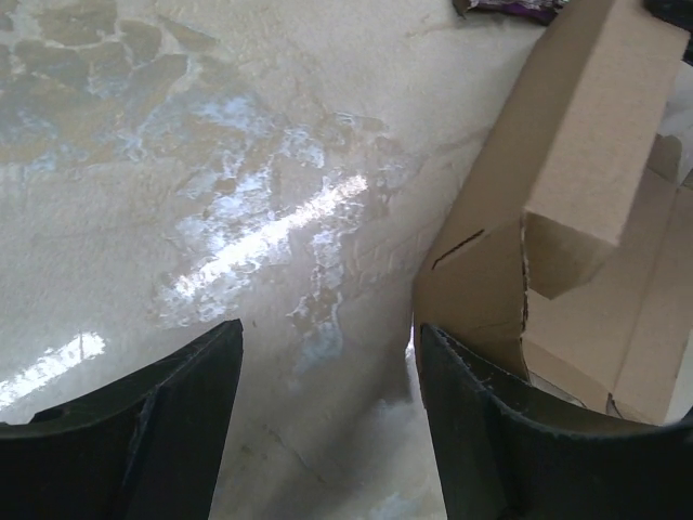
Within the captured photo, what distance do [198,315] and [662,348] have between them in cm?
22.3

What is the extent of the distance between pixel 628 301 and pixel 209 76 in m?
0.223

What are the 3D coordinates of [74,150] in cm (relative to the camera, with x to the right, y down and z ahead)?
(-10.2, -4.1, 15.2)

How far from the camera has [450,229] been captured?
0.164 m

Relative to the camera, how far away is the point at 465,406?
94 millimetres

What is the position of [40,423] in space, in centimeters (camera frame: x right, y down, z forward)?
(-5.0, 2.5, 6.7)

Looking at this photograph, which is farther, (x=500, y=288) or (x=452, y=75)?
(x=452, y=75)

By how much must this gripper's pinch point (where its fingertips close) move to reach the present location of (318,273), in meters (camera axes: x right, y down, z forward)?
(-0.006, -0.020, 0.022)

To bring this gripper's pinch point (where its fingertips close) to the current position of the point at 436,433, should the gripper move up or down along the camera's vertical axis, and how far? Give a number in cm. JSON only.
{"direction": "down", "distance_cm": 2.5}

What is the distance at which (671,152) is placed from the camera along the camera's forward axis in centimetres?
24.0

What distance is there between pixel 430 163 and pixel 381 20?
0.074 m

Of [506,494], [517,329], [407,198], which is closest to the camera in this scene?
[506,494]

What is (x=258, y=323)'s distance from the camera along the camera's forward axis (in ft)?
0.527

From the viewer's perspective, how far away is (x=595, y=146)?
0.107 metres

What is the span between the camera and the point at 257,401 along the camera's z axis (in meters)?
0.156

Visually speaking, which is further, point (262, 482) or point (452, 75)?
point (452, 75)

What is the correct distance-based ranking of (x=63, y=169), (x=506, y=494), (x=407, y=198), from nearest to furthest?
(x=506, y=494) → (x=63, y=169) → (x=407, y=198)

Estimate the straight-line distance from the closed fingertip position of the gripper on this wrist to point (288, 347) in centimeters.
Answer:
2.3

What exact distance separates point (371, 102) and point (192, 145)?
81 millimetres

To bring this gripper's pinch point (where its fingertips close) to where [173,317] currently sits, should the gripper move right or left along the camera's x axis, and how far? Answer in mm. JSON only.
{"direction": "left", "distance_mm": 57}

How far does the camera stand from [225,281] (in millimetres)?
160

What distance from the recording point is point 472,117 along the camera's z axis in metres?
0.205

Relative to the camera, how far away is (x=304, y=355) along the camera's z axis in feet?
0.536

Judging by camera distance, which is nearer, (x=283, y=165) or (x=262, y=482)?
(x=262, y=482)

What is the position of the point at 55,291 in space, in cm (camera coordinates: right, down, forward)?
(-10.2, 1.0, 14.3)

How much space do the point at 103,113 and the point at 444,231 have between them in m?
0.140

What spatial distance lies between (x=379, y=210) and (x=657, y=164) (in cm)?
17.1
